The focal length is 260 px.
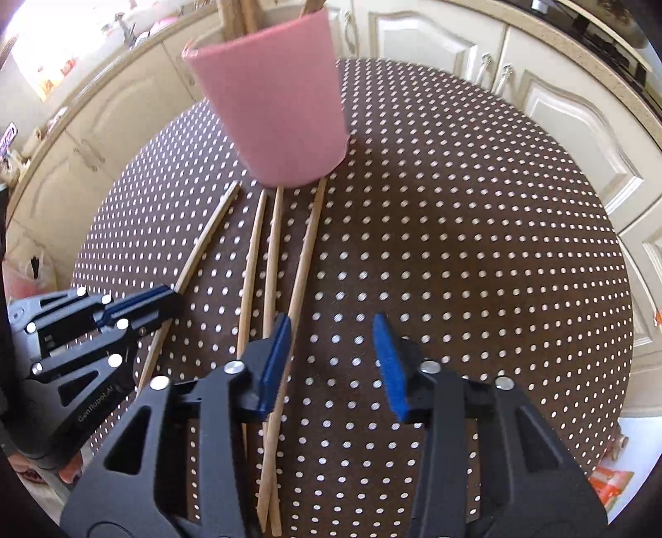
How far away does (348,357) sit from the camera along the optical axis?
0.124 m

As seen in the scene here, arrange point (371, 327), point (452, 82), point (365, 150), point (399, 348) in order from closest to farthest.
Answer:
1. point (399, 348)
2. point (371, 327)
3. point (365, 150)
4. point (452, 82)

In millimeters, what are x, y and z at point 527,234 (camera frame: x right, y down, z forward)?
(132, -14, 134)

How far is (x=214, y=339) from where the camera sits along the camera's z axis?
13.5 cm

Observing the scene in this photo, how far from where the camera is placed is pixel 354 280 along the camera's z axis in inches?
5.49

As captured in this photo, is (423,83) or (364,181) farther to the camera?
(423,83)

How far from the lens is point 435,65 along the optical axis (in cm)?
42.3

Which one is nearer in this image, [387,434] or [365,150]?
[387,434]

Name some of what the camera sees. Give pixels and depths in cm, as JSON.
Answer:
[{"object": "dotted table", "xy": [475, 248], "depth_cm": 13.6}]

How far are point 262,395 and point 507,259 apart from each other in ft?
0.491

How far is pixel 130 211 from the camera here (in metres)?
0.194

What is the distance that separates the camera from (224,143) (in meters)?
0.202

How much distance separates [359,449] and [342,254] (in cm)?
11.1

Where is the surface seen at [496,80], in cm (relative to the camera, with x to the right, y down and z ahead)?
(32.0, -33.9, 33.0)

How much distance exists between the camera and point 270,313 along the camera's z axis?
5.32 inches

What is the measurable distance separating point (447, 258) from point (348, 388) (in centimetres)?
9.1

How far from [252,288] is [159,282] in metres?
0.083

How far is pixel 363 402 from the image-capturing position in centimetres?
11.4
